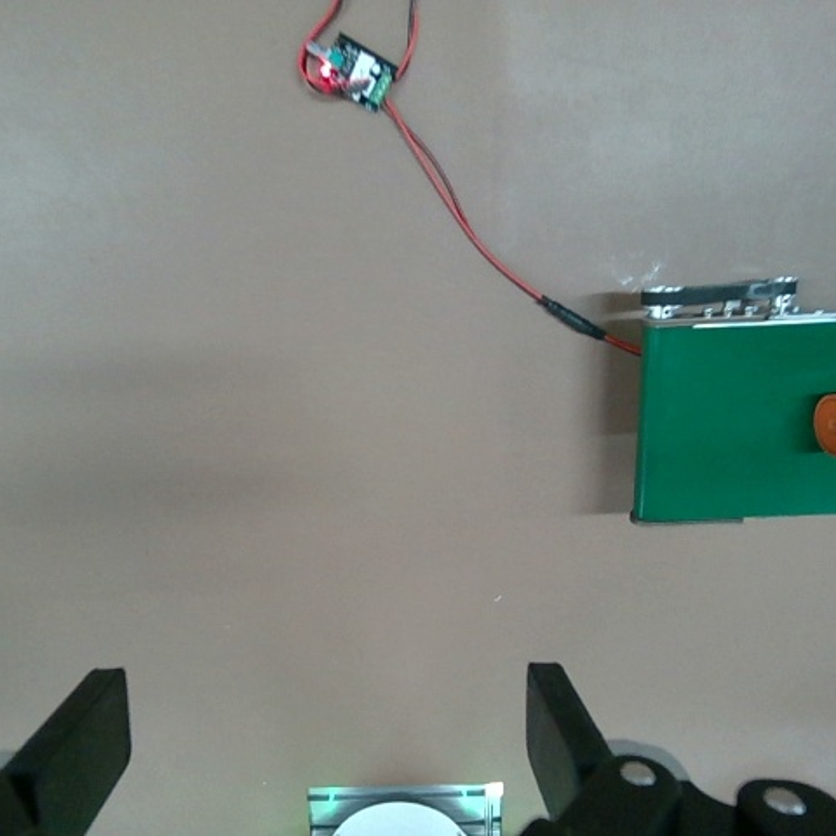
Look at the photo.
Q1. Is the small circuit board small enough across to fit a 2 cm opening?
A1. No

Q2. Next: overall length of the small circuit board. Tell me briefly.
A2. Estimated 5.0 cm.

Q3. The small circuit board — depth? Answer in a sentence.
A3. It's about 48.4 cm away.

